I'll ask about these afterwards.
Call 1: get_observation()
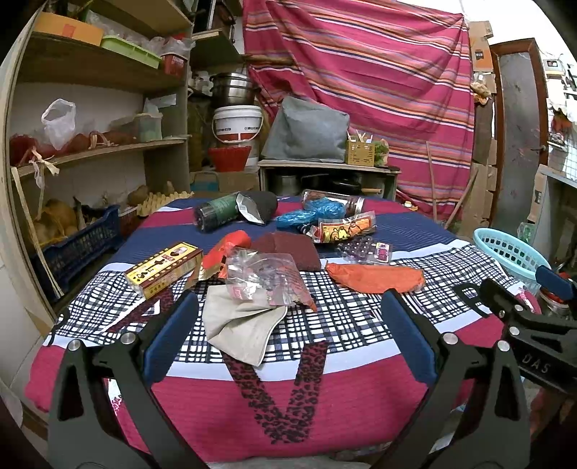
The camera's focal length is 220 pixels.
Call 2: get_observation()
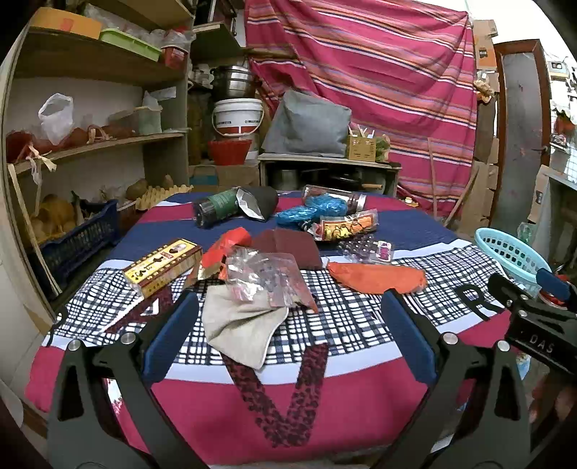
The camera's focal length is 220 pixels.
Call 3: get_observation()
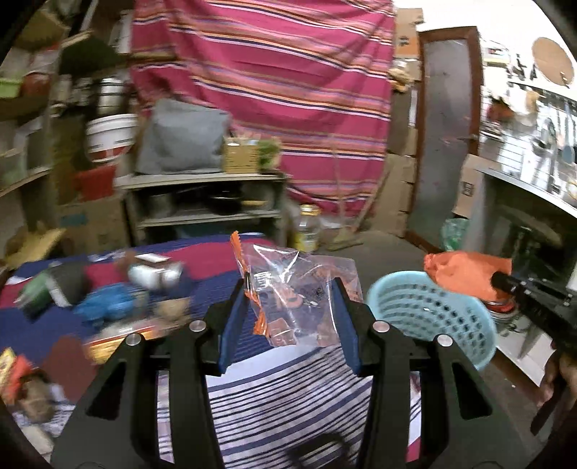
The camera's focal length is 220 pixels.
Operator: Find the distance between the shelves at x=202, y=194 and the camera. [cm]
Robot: 104.8 cm
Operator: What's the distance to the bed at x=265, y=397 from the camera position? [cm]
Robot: 18.2 cm
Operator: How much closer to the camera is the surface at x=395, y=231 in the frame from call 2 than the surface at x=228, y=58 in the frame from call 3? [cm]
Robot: 55.9 cm
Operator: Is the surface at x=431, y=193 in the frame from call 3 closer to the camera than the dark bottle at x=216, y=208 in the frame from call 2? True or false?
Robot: false
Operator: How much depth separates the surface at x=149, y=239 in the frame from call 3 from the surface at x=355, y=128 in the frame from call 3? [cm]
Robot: 54.3 cm
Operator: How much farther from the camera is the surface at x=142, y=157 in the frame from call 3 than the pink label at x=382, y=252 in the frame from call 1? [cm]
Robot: 56.9 cm
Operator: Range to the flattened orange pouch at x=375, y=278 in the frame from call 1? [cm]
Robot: 28.1 cm
